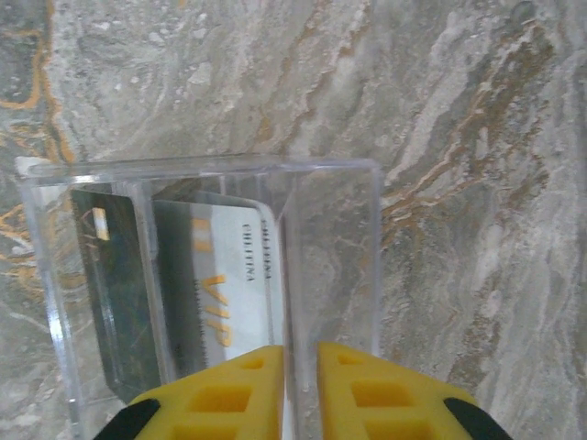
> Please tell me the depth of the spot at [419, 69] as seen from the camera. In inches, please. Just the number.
6.6
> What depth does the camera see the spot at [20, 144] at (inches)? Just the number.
5.3
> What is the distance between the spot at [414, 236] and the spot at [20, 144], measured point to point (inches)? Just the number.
7.0
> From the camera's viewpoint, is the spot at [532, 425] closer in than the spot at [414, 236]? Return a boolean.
false
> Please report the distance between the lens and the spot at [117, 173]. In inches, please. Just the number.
5.7
